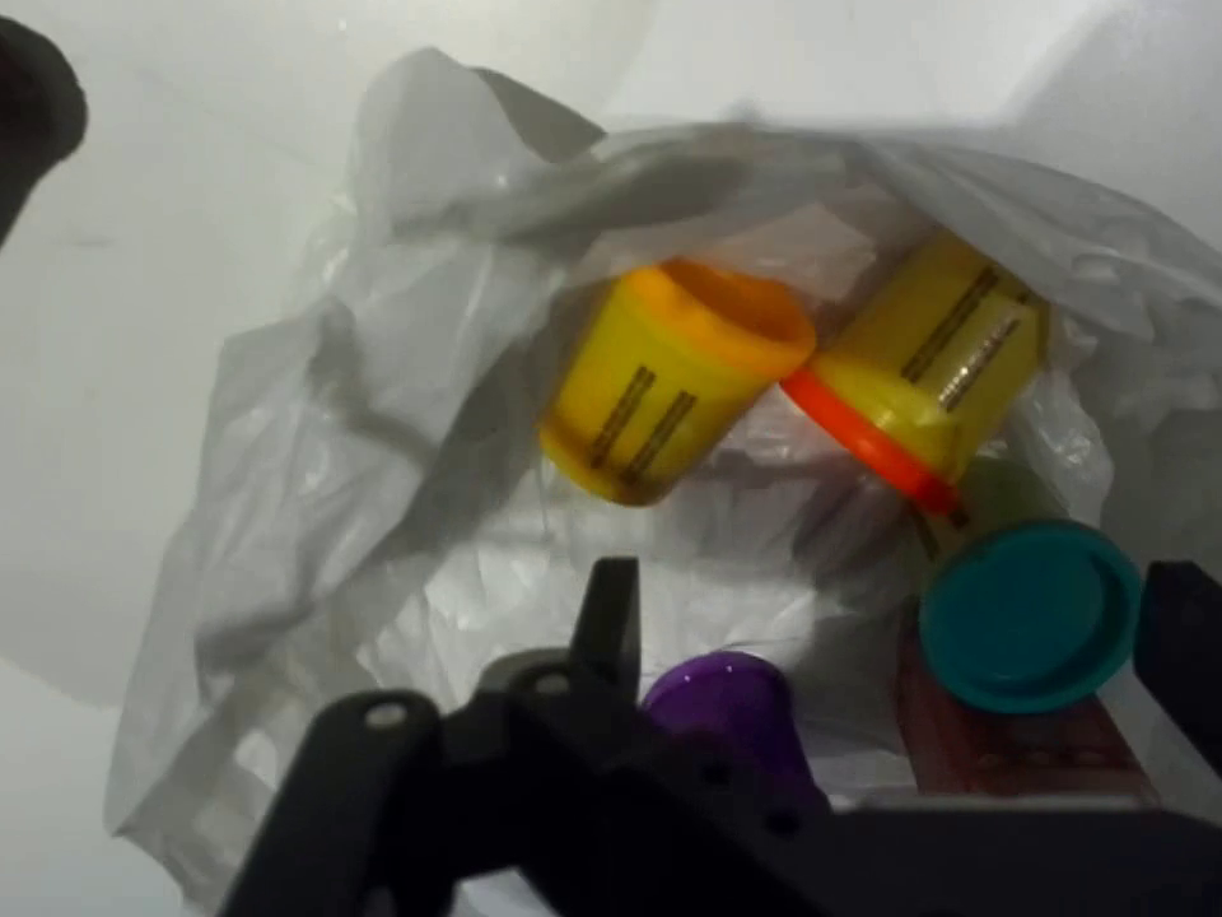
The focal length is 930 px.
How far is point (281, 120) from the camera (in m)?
0.217
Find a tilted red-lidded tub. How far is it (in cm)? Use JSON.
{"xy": [934, 349], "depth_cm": 20.3}
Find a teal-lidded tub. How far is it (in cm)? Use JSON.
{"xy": [1030, 620], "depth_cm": 22.2}
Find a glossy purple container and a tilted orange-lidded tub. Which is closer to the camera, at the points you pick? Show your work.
Glossy purple container: pixel (726, 698), depth ≈ 26.5 cm
Tilted orange-lidded tub: pixel (626, 400), depth ≈ 20.5 cm
Depths: 20.5 < 26.5
Closer to the camera: tilted orange-lidded tub
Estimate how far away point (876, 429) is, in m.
0.204
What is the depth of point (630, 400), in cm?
20.5
